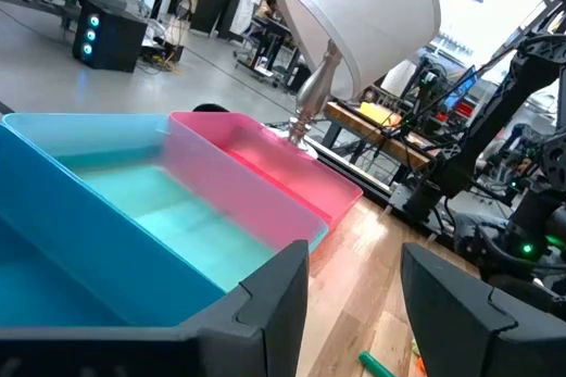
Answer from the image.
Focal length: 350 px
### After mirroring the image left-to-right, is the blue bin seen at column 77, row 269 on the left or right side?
Right.

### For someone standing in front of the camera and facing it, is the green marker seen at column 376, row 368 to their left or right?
Left.

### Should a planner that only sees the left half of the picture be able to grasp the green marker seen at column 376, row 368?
No.

